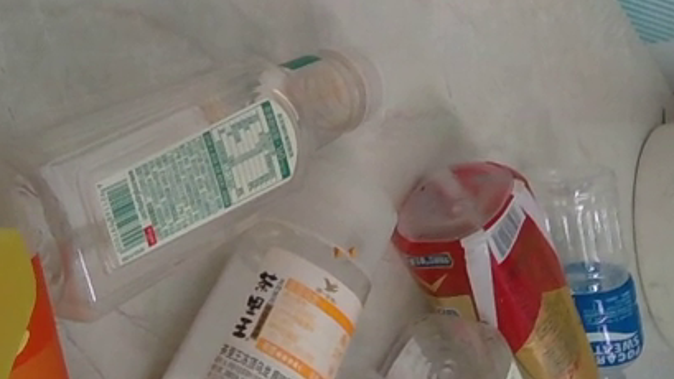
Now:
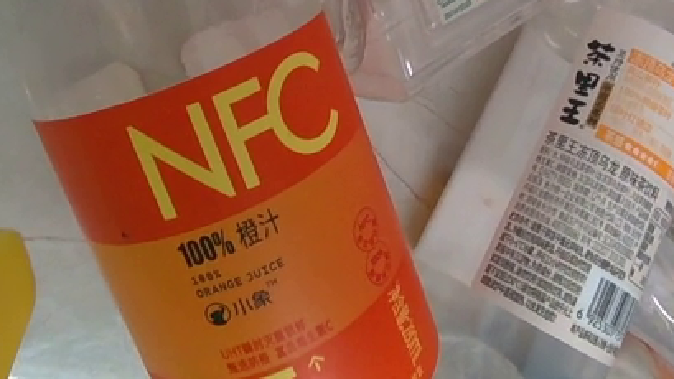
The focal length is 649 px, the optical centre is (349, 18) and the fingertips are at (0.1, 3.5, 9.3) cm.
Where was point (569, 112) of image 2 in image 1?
[239, 328]
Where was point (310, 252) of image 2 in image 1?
out of view
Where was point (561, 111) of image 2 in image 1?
[234, 327]
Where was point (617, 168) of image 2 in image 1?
[269, 372]
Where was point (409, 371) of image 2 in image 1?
out of view
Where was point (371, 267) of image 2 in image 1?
out of view
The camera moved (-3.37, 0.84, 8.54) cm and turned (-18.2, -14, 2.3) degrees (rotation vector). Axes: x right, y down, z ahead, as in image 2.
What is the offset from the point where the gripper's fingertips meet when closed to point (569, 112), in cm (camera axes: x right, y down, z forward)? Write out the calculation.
Match in image 1: (239, 328)
Lens distortion: small
Without the rotation = (239, 328) rotated by (18.2, 14, -2.3) degrees = (410, 100)
Disparity in x = 410 - 569 = -159 px
Pixels from centre = 410 - 349 = 61 px
Depth = (focal length × move right - pixels from centre × move ahead) / disparity = (649 × (-3.37) - 61 × 8.54) / (-159) = (-2187.13 - 520.94) / (-159) = -2708.07 / (-159) = 17.0 cm
Right of the camera = (x - centre x) × depth / focal length = (569 - 349) × 17.0 / 649 = 5.8 cm
Down from the camera = (y - centre y) × depth / focal length = (112 - 18) × 17.0 / 649 = 2.5 cm
From the fingertips = (right, down, depth) - fingertips = (5.8, 2.5, 17.0) - (0.1, 3.5, 9.3) = (5.7, -1.0, 7.7) cm
Between the fingers? no
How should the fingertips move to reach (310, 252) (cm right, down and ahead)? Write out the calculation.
Match in image 1: out of view, so can't triangulate
Depth by eye ≈ 10.8 cm
Right of the camera = (x - centre x) × depth / focal length = (310 - 349) × 10.8 / 649 = -0.6 cm
Down from the camera = (y - centre y) × depth / focal length = (252 - 18) × 10.8 / 649 = 3.9 cm
From the fingertips = (right, down, depth) - fingertips = (-0.6, 3.9, 10.8) - (0.1, 3.5, 9.3) = (-0.7, 0.4, 1.5) cm
Between the fingers? maybe
